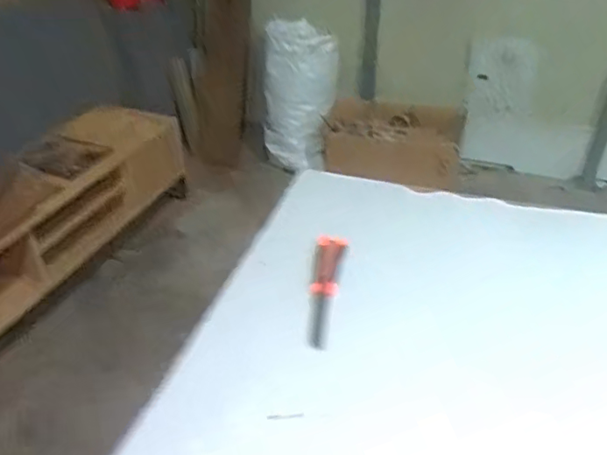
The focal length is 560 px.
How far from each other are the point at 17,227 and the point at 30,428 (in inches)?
25.66

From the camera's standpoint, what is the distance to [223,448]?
600 millimetres

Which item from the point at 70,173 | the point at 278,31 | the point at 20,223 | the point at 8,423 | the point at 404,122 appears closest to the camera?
the point at 20,223

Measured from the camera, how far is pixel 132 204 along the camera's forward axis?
1863 millimetres

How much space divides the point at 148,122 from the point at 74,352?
1355 mm

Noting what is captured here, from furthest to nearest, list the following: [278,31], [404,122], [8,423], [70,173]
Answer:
[404,122], [278,31], [70,173], [8,423]

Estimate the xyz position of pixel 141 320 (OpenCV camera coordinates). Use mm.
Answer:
(-561, 323, 1935)

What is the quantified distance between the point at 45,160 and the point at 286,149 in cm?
121.5

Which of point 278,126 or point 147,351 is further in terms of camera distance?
point 278,126

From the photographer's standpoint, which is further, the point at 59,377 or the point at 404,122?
the point at 404,122

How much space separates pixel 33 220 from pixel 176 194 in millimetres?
964

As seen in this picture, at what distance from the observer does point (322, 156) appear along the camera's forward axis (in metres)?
2.647

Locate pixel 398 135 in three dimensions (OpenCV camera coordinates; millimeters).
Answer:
(414, -404, 2448)

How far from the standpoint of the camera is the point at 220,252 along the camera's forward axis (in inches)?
96.04

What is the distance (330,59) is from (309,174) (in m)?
1.456

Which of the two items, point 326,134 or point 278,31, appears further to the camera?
point 326,134

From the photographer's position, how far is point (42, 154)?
1.831 meters

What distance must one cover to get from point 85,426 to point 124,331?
1.044ft

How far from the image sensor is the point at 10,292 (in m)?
1.739

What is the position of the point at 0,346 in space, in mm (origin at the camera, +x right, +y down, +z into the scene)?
(-958, 378, 1767)

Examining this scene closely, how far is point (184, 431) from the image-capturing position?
0.603 meters

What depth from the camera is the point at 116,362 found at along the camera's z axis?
71.78 inches

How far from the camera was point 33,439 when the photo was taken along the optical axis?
174.5 centimetres
